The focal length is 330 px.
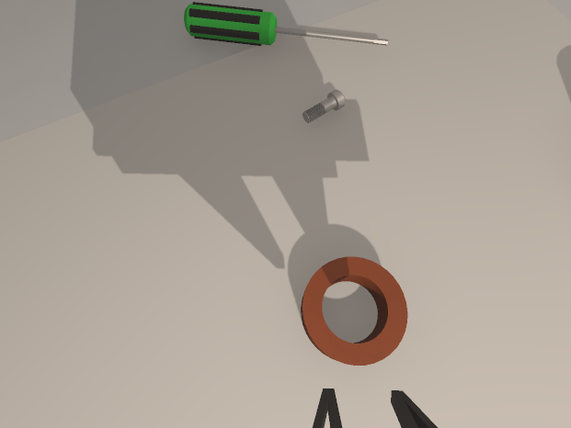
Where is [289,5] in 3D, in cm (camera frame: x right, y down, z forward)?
(0.3, -16.5, 26.1)

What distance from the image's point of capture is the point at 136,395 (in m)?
0.16

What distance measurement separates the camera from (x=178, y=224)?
195 mm

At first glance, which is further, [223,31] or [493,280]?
[223,31]

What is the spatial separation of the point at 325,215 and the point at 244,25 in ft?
0.47

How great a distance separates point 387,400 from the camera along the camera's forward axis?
16.2 cm

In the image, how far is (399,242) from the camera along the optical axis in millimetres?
191

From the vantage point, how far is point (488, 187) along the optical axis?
20.4cm

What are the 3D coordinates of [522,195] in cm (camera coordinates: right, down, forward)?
(14.6, -1.2, 20.2)

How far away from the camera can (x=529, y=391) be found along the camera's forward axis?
6.45 inches

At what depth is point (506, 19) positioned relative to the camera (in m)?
0.26

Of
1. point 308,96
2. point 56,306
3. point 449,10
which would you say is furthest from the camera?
point 449,10

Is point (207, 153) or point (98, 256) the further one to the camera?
point (207, 153)

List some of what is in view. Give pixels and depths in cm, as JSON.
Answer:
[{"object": "bolt", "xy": [325, 106], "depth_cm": 21.4}, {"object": "screwdriver", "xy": [248, 26], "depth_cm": 22.7}]

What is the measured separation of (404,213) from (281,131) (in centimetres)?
9.4

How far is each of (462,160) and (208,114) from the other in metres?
0.17

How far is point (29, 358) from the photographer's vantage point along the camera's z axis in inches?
6.65

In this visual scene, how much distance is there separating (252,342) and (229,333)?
13 mm
